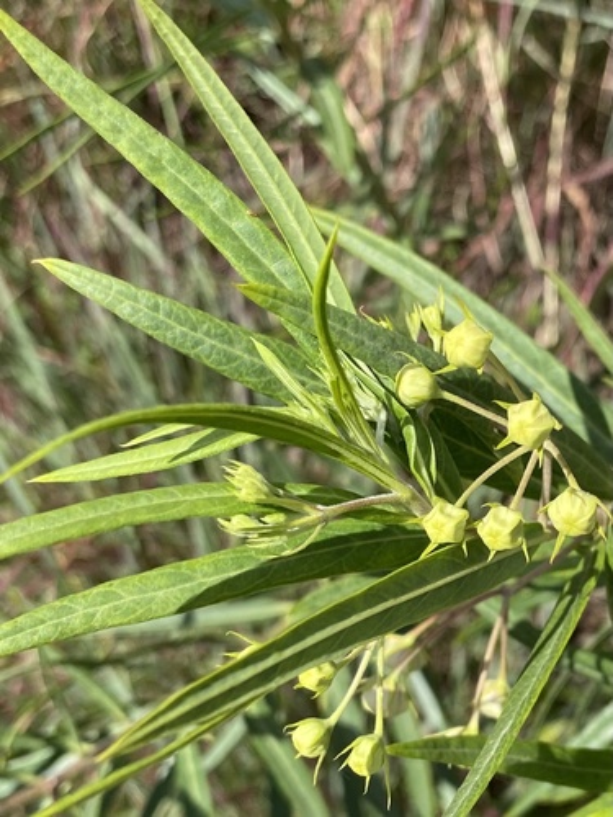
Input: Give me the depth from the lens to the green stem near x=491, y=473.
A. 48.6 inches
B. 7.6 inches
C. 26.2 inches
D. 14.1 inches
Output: B
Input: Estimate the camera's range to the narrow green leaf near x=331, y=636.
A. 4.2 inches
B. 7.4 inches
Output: B
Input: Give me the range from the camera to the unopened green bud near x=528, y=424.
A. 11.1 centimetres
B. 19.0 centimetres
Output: B
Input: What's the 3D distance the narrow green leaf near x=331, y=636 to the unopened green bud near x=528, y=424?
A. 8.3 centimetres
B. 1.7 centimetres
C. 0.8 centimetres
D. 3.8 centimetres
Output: D
